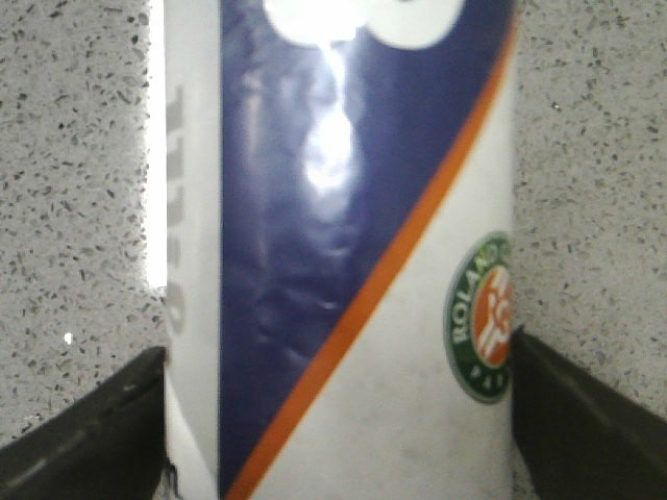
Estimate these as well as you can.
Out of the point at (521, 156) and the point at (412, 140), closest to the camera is the point at (412, 140).
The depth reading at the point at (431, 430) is 0.08 m.
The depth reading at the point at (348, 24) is 0.07 m.
